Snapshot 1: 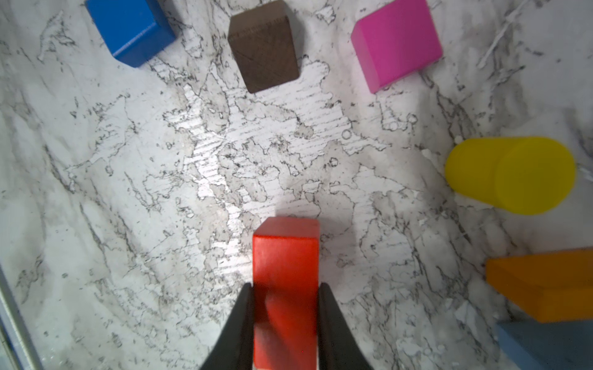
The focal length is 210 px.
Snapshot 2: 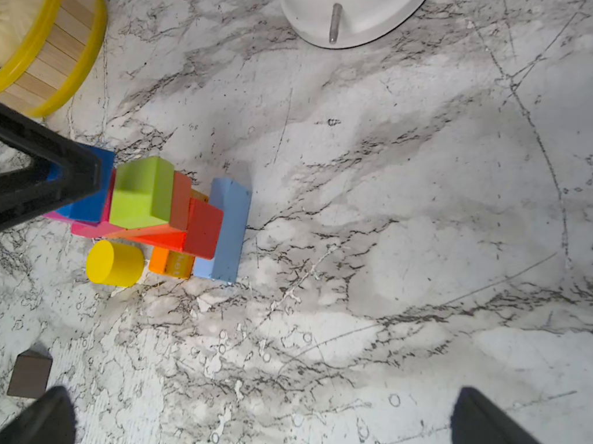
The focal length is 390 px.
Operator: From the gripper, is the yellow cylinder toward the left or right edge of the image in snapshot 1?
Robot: Right
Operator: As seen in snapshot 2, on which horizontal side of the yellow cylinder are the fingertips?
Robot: Right
